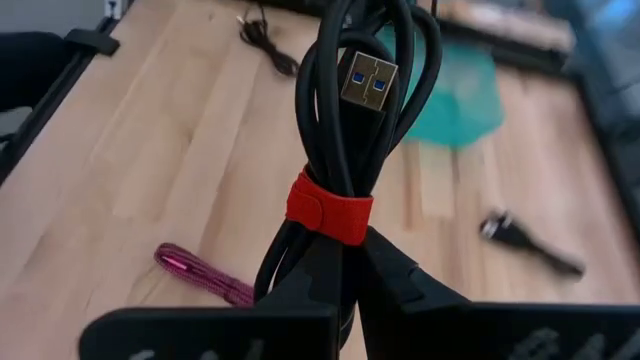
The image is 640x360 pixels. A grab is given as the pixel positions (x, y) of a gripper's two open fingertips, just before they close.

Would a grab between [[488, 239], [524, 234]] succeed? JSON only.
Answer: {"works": false, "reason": "slips"}

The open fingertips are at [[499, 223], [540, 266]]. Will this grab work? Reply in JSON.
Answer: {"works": false, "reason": "finger_hits_object"}

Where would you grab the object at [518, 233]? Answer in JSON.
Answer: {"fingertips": [[528, 269], [531, 228]]}

